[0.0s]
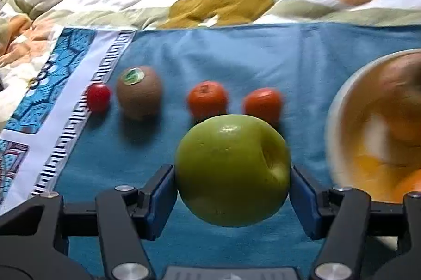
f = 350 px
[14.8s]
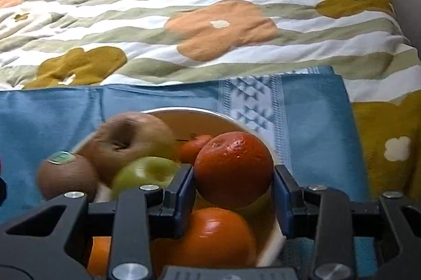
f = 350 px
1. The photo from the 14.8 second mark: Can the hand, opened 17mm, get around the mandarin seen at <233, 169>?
No
